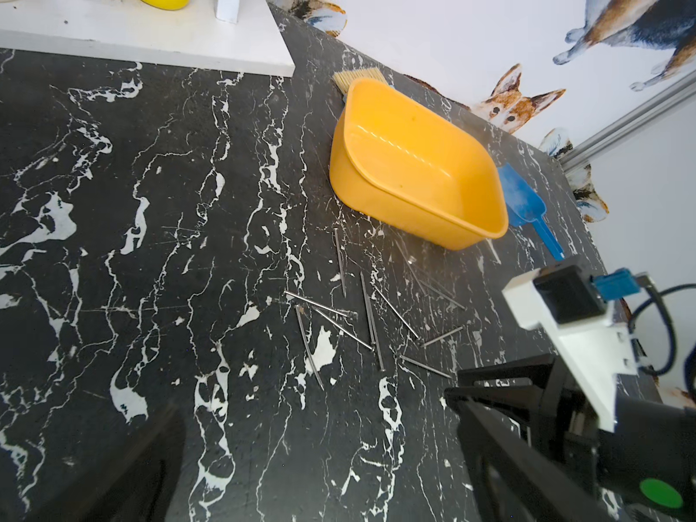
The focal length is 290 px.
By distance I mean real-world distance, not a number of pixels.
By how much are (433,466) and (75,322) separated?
0.32 m

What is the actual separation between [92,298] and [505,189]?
1.997 ft

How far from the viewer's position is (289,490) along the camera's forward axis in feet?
0.71

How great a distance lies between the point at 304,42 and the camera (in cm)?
43.4

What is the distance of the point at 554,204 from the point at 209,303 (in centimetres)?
69.7

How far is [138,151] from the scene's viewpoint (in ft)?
0.82

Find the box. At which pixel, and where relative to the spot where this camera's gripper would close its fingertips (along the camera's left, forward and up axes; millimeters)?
[366, 194], offset (-27, 218, 115)

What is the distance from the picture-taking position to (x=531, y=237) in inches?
21.28

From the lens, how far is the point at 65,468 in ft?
0.53

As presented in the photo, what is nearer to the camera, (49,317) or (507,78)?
(49,317)

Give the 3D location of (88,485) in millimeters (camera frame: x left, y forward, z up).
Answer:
(57, 60, -46)

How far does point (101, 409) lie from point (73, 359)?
0.119 feet

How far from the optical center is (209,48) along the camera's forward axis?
314 millimetres

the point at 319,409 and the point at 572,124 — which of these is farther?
the point at 572,124

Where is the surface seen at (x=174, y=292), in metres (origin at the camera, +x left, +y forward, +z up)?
(0.141, 0.224, -0.024)

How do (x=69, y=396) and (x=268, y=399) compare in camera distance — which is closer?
(x=69, y=396)

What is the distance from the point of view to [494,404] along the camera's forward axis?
0.813 feet

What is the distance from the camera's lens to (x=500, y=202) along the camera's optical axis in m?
0.40
